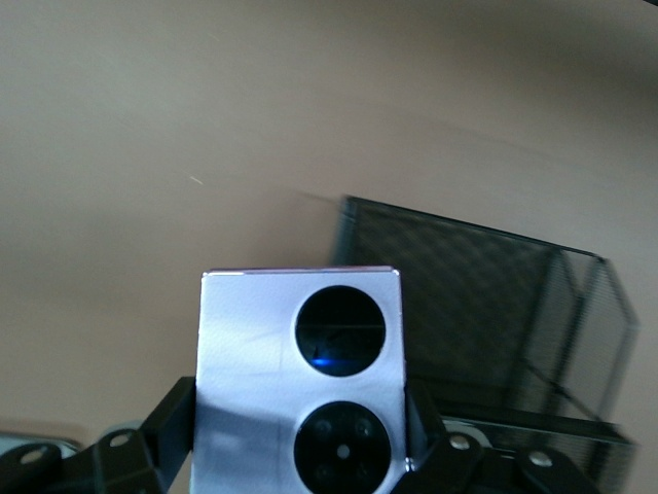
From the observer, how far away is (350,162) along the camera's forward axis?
399 mm

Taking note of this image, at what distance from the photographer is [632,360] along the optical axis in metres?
0.468

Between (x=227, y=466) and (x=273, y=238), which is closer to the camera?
(x=227, y=466)

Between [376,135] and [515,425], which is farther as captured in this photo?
[376,135]

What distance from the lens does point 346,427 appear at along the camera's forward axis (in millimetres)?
130

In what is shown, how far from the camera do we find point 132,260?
15.39 inches

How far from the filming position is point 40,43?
354 mm

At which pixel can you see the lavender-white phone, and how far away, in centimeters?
(301, 382), 13.7 centimeters

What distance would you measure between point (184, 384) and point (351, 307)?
0.217 ft

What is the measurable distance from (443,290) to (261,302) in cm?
32.2

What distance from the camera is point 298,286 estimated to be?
0.472ft

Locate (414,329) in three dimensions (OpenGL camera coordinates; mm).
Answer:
(91, -89, -434)

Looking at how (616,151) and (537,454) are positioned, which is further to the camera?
(616,151)

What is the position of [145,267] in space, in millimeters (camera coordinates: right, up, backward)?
(-185, -18, -393)

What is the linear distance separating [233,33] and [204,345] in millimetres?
330

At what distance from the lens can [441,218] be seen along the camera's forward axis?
1.367 feet

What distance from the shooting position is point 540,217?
42.9cm

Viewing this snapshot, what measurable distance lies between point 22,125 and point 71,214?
0.293ft
